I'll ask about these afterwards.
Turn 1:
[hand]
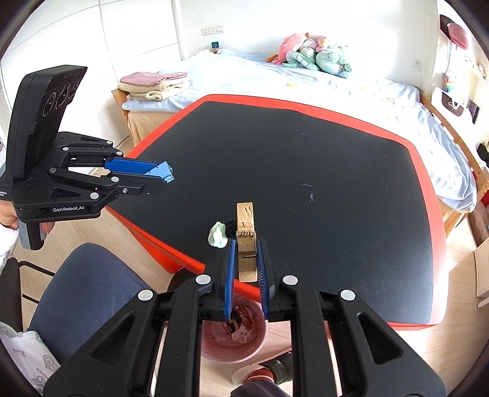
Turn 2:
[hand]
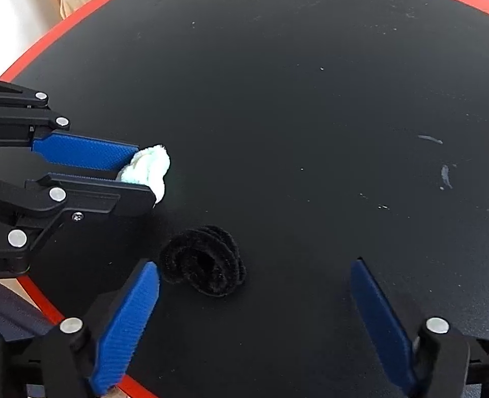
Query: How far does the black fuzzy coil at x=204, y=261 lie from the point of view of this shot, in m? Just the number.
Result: 0.129
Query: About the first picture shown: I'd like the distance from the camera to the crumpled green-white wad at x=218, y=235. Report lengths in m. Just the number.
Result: 0.229
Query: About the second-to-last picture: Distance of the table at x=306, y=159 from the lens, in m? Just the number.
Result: 0.336
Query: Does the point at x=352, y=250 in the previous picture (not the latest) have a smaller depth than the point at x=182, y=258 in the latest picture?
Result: No
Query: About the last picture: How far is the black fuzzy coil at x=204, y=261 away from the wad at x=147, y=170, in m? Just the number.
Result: 0.050
